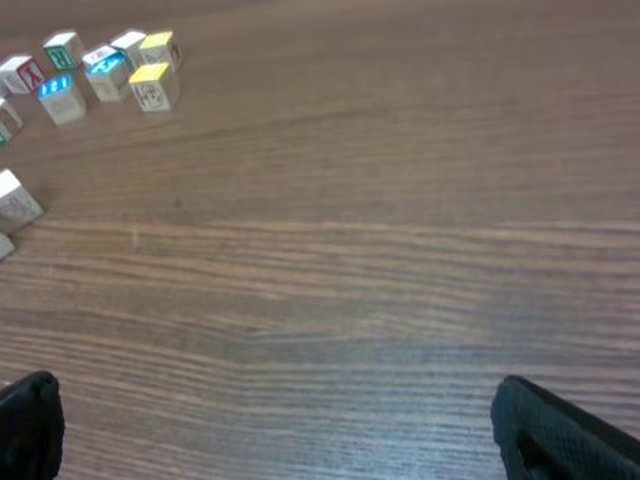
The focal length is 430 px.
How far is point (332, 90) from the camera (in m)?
0.35
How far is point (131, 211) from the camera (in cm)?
30.1
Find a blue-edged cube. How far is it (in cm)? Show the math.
Position in the image: (60, 98)
Opposite edges: (47, 109), (79, 90)
Size in pixels = sqrt((79 - 47)^2 + (109 - 90)^2) = 37 px
Real size ≈ 3.4 cm
Distance = focal length * real size / size in pixels = 430 * 3.4 / 37 = 39.5 cm
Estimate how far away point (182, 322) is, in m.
0.23
